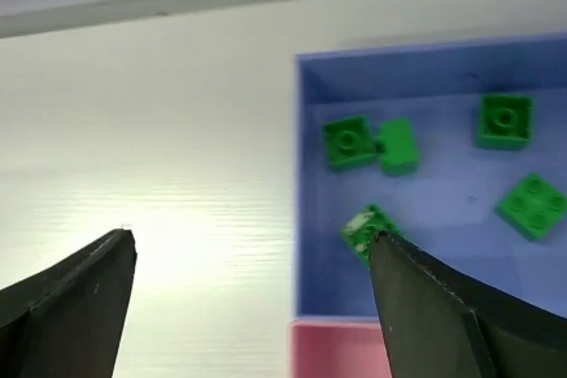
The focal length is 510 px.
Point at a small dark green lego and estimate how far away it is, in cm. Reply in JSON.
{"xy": [535, 204], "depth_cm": 32.1}
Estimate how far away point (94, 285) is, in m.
0.115
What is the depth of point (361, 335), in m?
0.338
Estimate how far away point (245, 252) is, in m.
0.375
